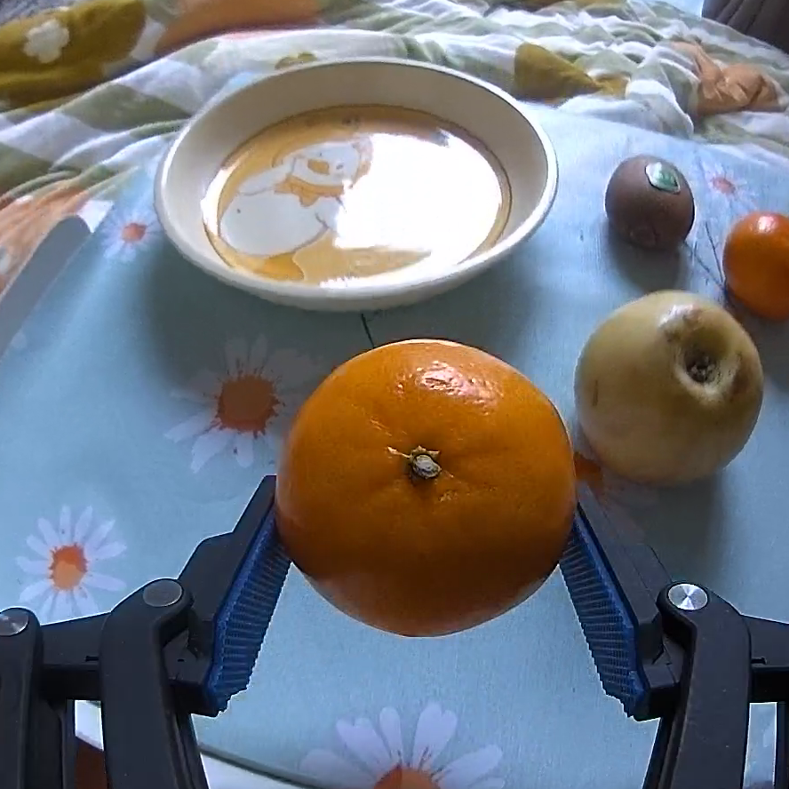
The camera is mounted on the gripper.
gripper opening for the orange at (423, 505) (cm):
5.2
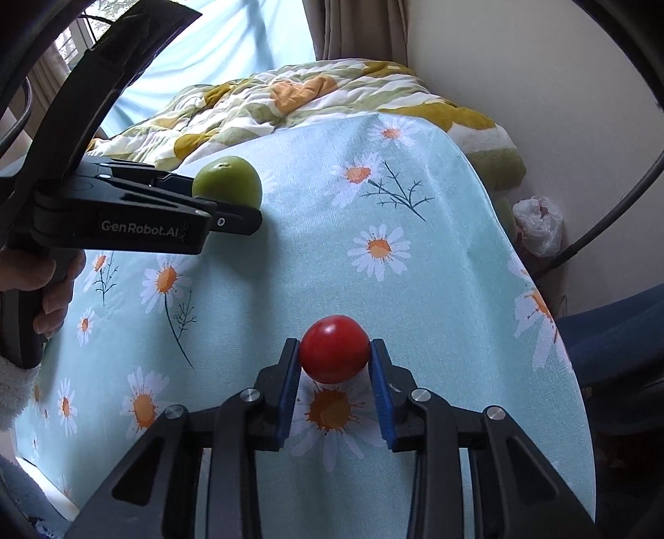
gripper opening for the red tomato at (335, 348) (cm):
3.3
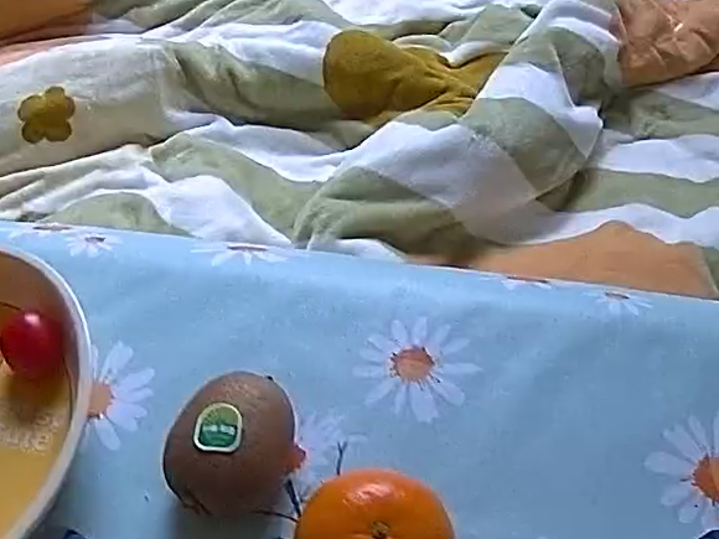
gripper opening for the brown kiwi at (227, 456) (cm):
5.1
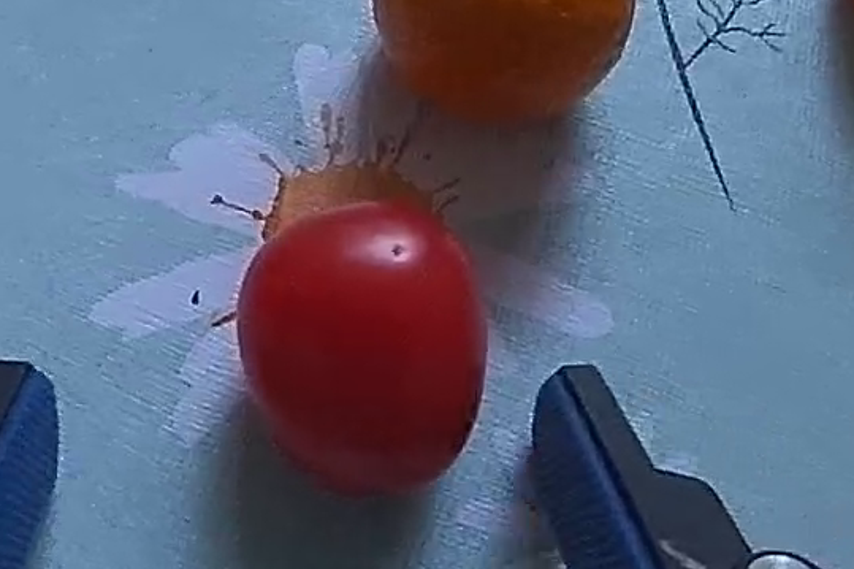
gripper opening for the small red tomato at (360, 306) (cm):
2.9
